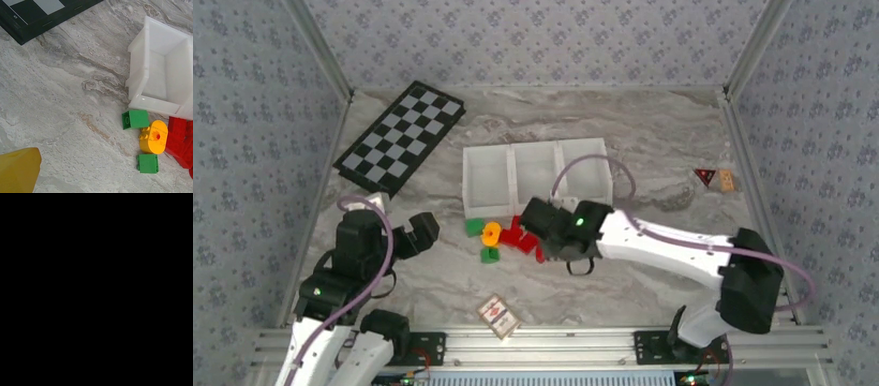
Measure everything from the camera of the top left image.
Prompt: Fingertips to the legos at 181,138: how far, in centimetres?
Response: 27.6 centimetres

